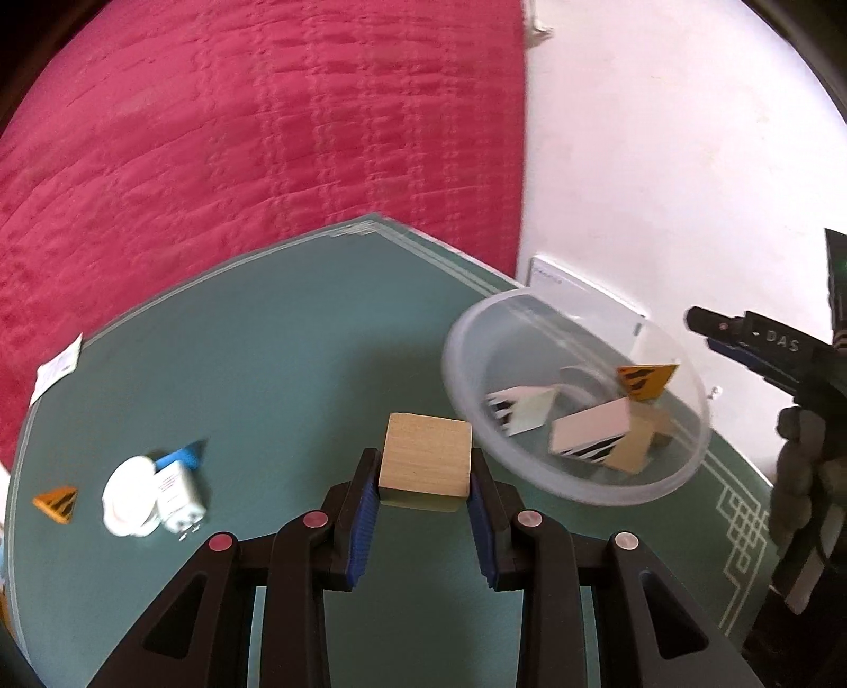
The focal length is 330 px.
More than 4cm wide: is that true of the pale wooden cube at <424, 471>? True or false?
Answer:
False
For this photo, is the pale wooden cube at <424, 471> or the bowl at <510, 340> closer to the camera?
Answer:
The pale wooden cube
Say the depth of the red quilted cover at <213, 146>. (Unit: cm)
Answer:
36.7cm
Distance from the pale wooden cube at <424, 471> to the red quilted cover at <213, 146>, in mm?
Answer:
614mm
